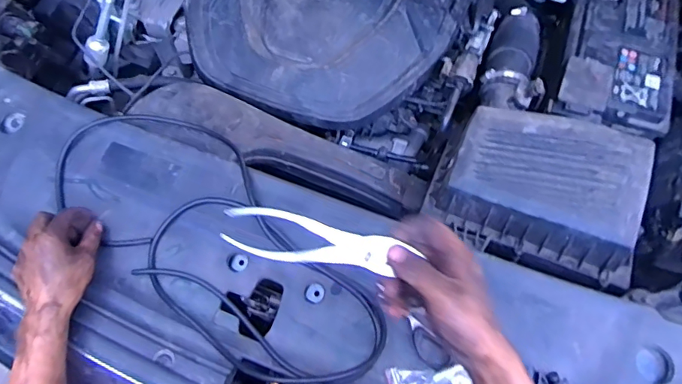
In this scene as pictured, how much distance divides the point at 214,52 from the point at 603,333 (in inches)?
28.46

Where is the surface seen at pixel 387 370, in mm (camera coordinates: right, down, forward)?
(52, 201, 550)

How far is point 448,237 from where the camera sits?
418 millimetres

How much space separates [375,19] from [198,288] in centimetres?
52.4

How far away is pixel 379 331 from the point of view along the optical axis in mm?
563

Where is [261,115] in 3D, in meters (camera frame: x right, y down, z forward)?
(-0.127, -0.121, 0.752)

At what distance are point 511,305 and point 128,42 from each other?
97.4 cm

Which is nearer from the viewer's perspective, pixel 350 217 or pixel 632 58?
pixel 350 217

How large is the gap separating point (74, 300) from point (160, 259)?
109mm

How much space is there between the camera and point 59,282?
0.513 meters

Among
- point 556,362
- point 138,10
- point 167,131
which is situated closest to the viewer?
point 556,362

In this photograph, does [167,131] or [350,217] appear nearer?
[350,217]

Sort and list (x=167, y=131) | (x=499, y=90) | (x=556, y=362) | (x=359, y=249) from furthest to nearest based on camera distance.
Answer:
(x=499, y=90)
(x=167, y=131)
(x=556, y=362)
(x=359, y=249)

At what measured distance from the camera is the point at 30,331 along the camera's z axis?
487mm

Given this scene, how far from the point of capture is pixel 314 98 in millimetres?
814

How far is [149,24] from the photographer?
101.6cm

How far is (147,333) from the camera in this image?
548 mm

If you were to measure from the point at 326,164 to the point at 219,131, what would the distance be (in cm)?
17.5

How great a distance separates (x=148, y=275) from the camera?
1.938ft

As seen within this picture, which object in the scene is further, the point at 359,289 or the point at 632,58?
the point at 632,58

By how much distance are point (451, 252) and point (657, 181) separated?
0.630 metres

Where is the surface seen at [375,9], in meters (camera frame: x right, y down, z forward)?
(0.059, -0.312, 0.817)

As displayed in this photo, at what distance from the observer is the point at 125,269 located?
589mm
